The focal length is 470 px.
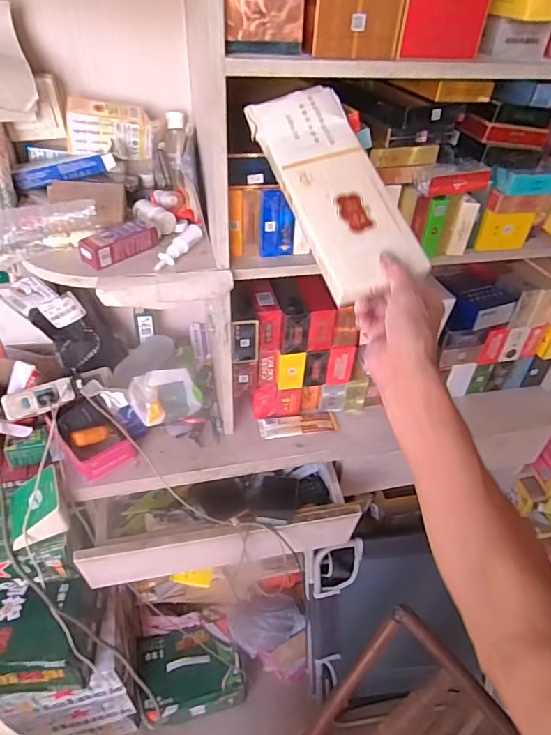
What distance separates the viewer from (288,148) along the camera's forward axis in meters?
0.554

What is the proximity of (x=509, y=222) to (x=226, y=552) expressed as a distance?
2.408 ft

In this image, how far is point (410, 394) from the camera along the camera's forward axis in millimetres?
452

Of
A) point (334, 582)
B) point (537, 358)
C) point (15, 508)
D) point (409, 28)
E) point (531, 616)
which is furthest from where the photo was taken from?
point (334, 582)

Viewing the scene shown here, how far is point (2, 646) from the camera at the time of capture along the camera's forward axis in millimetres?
870

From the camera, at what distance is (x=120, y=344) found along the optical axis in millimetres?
1011

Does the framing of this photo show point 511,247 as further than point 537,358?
No

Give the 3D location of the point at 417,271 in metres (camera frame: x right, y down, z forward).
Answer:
(0.152, -0.103, 0.504)

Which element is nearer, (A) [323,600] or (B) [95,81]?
(B) [95,81]

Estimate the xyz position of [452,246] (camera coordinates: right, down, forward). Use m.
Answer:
(0.286, -0.195, 0.759)

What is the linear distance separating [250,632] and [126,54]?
1.386 metres

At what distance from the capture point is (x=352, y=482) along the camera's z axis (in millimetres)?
995

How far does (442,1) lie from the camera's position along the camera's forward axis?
21.29 inches

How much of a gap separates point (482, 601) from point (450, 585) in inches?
1.28

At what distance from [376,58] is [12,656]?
1118 millimetres

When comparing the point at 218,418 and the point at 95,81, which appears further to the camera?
the point at 218,418

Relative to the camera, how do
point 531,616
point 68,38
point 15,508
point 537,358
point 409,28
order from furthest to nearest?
point 537,358
point 15,508
point 68,38
point 409,28
point 531,616

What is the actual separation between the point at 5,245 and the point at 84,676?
2.721 ft

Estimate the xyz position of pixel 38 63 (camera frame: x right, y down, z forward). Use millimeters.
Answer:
(-371, -475, 734)

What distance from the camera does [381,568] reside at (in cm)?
117.2

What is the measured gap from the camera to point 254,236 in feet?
2.374

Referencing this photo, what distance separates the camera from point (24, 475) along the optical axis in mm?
906

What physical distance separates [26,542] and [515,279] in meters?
1.013
